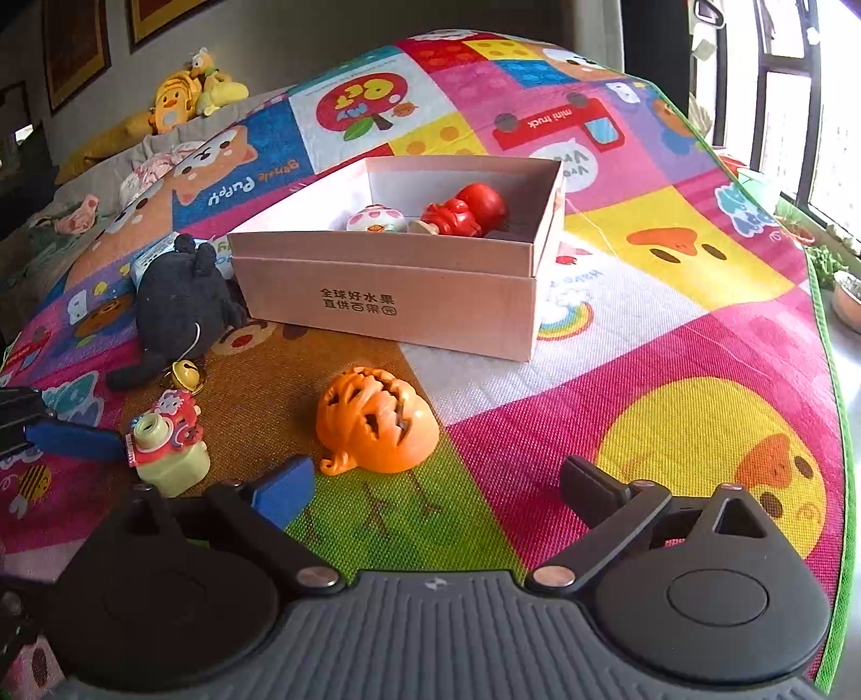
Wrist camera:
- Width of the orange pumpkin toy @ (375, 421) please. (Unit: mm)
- about 52 millimetres
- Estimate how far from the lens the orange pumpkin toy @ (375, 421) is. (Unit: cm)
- about 16.1 centimetres
